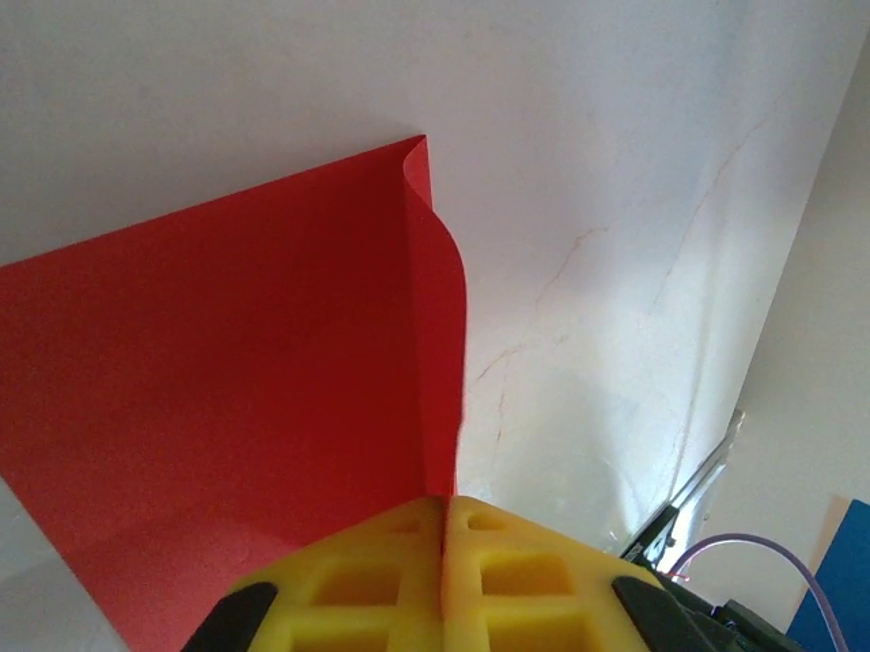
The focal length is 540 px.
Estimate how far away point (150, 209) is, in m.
0.09
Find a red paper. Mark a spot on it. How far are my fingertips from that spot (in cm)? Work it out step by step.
Where the fingertips would meet: at (444, 524), depth ≈ 9.4 cm
Red paper: at (231, 370), depth ≈ 10.5 cm
Ahead = object depth - fingertip depth = 10.5 - 9.4 = 1.1 cm
Right of the fingertips ≈ -4.2 cm
Down from the fingertips ≈ -2.6 cm
Total distance = sqrt(ahead^2 + right^2 + down^2) = sqrt(1.1^2 + (-4.2)^2 + (-2.6)^2) = 5.1 cm
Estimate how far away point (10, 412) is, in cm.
8.1
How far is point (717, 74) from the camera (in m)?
0.23
